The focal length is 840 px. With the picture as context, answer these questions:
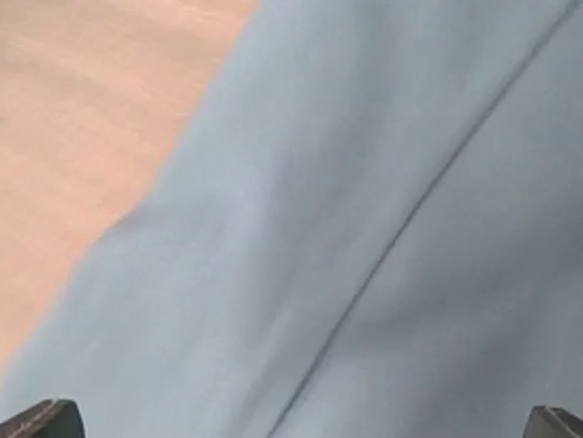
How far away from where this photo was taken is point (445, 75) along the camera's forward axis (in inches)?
8.82

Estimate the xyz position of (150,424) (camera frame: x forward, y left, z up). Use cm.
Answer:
(27.4, 4.7, -6.8)

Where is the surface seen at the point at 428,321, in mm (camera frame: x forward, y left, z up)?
(219, -36, -27)

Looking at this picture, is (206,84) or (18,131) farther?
(18,131)

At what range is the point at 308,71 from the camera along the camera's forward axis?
250 mm

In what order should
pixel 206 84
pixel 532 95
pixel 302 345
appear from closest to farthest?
pixel 532 95, pixel 302 345, pixel 206 84

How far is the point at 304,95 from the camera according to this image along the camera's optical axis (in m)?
0.250

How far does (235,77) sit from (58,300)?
0.352ft

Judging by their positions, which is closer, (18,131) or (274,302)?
(274,302)

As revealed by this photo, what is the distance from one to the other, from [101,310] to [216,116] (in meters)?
0.081

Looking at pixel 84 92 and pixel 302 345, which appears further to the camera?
pixel 84 92

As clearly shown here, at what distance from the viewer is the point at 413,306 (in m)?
0.222

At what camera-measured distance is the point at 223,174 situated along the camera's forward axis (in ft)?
0.872

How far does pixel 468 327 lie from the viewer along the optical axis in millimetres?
212

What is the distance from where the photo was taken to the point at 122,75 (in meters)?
0.297

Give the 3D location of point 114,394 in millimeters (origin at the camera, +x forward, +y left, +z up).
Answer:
(286, 61, -61)

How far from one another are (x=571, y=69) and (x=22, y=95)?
211mm

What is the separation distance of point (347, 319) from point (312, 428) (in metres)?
0.034

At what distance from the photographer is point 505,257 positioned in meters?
0.209

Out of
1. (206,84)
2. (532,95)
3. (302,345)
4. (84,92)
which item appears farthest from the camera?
(84,92)

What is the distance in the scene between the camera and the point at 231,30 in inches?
10.60

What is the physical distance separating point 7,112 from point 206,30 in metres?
0.103

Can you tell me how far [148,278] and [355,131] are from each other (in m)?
0.090
